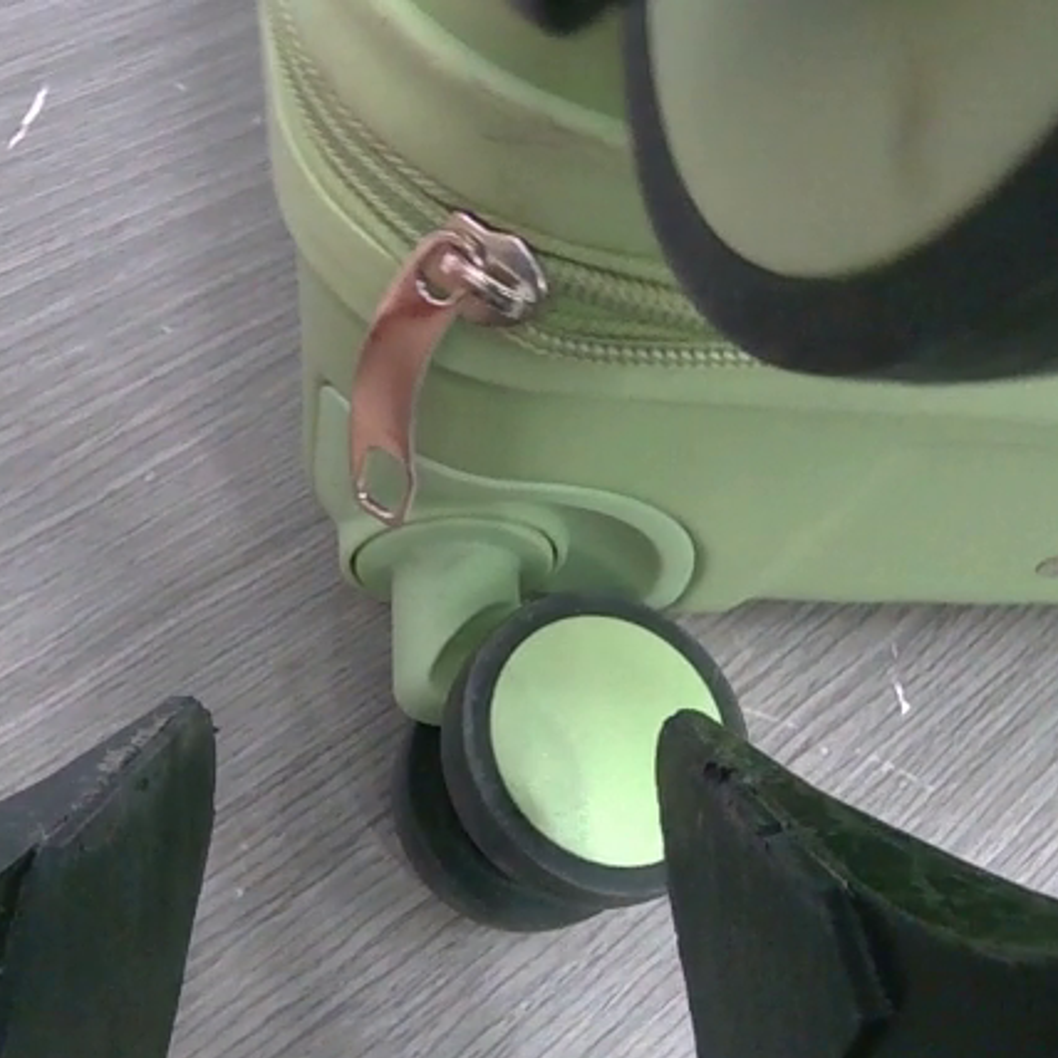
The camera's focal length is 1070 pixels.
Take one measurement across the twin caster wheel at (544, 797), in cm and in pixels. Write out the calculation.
Actual span ≈ 6.7 cm
Edge pixels: (485, 923), (637, 605)
Span in pixels = √((637 − 485)² + (923 − 605)²) = 352 px
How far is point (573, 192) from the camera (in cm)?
11.8
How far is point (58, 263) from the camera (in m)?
0.268
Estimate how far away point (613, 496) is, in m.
0.179
